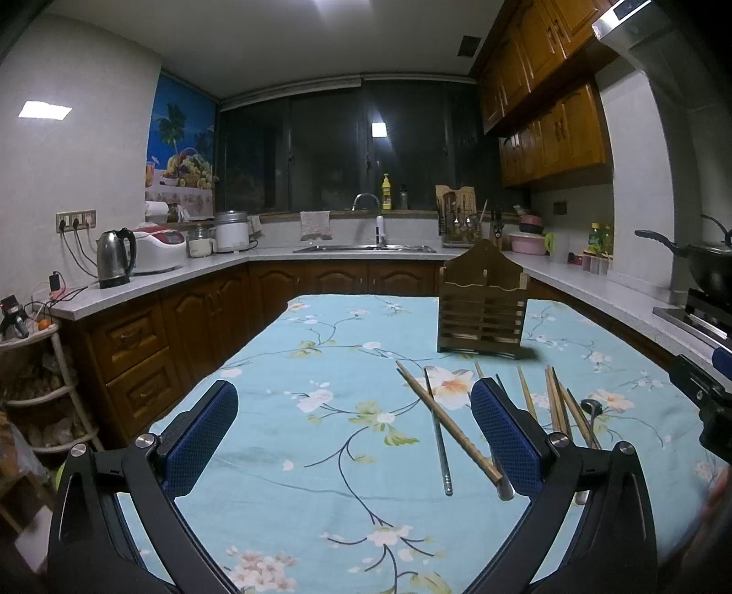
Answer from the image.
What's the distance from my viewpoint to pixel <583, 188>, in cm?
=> Roughly 111.5 cm.
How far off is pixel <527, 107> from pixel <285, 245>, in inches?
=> Roughly 75.4 in.
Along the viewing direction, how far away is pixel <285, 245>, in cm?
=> Roughly 209.0 cm.
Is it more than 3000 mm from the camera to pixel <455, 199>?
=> No.
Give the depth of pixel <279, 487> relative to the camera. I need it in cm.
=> Roughly 19.2 cm.
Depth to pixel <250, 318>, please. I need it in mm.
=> Roughly 1648 mm.
